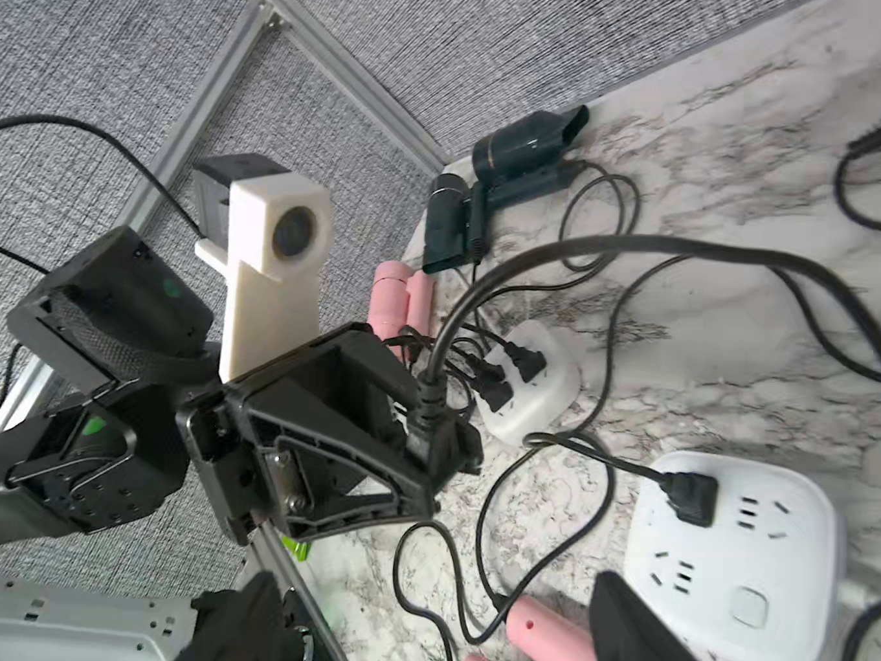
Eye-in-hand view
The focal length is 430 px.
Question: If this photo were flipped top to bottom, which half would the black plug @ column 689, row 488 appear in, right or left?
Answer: right

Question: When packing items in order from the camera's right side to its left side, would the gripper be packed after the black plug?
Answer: yes

